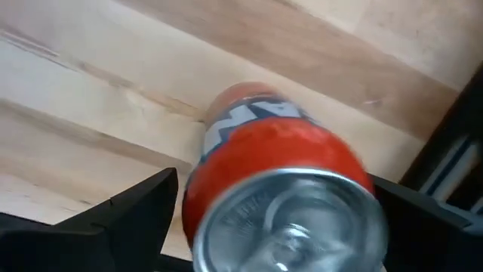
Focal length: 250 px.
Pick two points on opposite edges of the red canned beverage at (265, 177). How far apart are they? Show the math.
Actual size: about 5.3 cm
Opposite edges: (190, 177), (367, 177)
Size in the image = 367 - 190 = 177 px
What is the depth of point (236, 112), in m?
0.092
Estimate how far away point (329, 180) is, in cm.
6.4
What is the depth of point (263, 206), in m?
0.066
